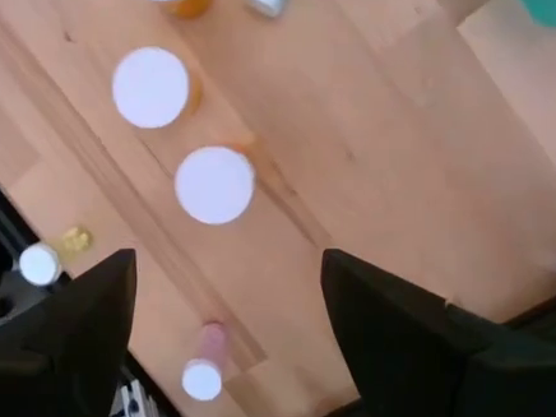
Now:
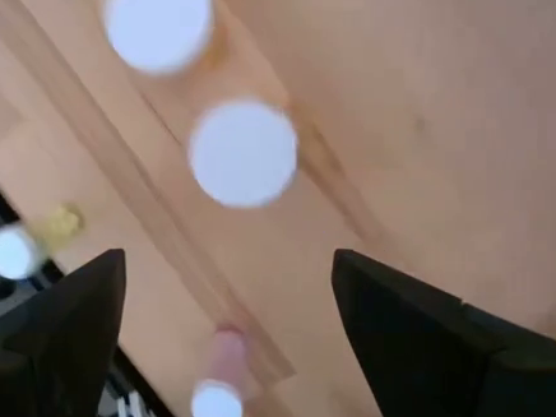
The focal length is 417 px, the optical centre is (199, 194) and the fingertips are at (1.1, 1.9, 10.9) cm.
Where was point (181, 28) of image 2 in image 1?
[167, 97]
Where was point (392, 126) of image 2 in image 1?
[330, 158]
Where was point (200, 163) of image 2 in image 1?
[185, 193]
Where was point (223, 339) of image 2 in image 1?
[208, 330]
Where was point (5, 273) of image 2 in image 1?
[36, 280]
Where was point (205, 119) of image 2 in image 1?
[189, 161]
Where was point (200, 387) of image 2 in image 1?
[189, 365]
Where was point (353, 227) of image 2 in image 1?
[306, 236]
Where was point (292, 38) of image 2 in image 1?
[254, 94]
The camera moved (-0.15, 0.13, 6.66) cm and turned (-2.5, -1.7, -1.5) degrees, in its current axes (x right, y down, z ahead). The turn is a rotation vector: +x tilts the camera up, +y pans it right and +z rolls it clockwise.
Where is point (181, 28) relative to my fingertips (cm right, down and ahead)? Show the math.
Same point in image 1: (167, 97)
Lens distortion: small
With the camera's turn undone = (167, 97) rotated by (2.5, 1.7, 1.5) degrees = (182, 77)
Parallax in y = 77 - 28 = 49 px
Pixels from centre = 77 - 194 = -117 px
Depth = (focal length * move down - pixels from centre * move ahead) / parallax = (417 * 0.13 - (-117) * 6.66) / 49 = (54.21 - (-779.22)) / 49 = 833.43 / 49 = 17.0 cm
Right of the camera = (x - centre x) * depth / focal length = (181 - 199) * 17.0 / 417 = -0.7 cm
Down from the camera = (y - centre y) * depth / focal length = (28 - 194) * 17.0 / 417 = -6.8 cm
Offset = (right, down, depth) - fingertips = (-0.7, -6.8, 17.0) - (1.1, 1.9, 10.9) = (-1.8, -8.7, 6.1) cm
Is that point where the fingertips would close? no
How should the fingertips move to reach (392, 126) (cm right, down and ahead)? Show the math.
Same point in image 1: (330, 158)
Lens distortion: small
With the camera's turn undone = (330, 158) rotated by (2.5, 1.7, 1.5) degrees = (346, 143)
Parallax in x = 346 - 392 = -46 px
Pixels from centre = 346 - 199 = 147 px
Depth = (focal length * move right - pixels from centre * move ahead) / parallax = (417 * (-0.15) - 147 * 6.66) / (-46) = (-62.55 - 979.02) / (-46) = -1041.57 / (-46) = 22.6 cm
Right of the camera = (x - centre x) * depth / focal length = (392 - 199) * 22.6 / 417 = 10.5 cm
Down from the camera = (y - centre y) * depth / focal length = (126 - 194) * 22.6 / 417 = -3.7 cm
Offset = (right, down, depth) - fingertips = (10.5, -3.7, 22.6) - (1.1, 1.9, 10.9) = (9.4, -5.6, 11.7) cm
Is that point where the fingertips would close? no
